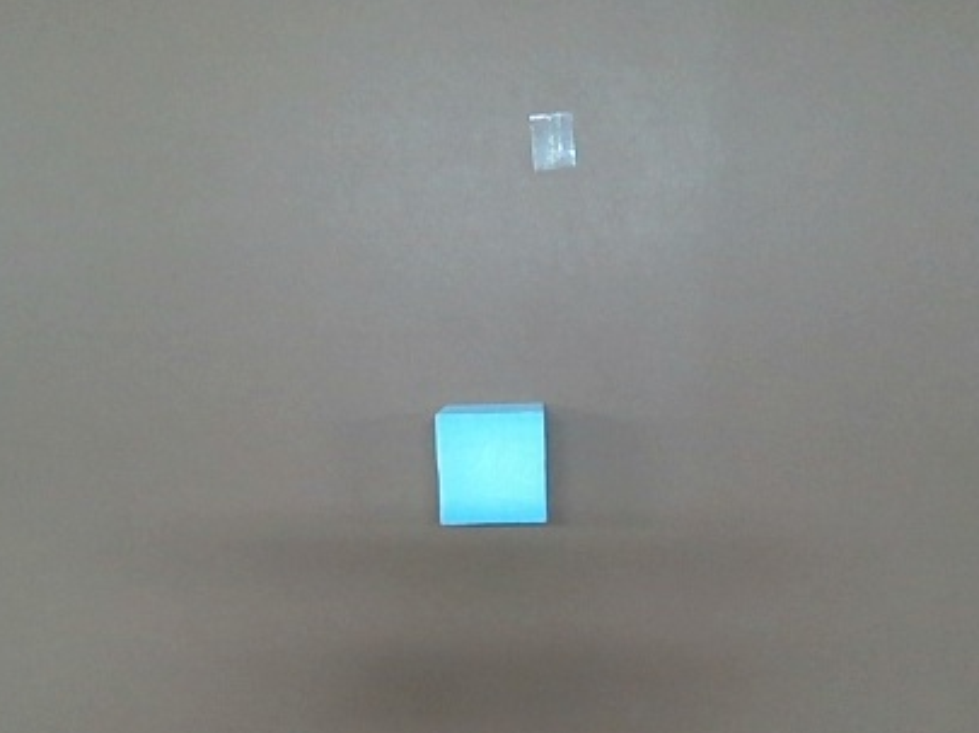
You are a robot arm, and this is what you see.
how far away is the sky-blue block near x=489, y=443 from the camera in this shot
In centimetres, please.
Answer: 54.5cm
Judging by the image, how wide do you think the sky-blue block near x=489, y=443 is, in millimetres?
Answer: 61mm
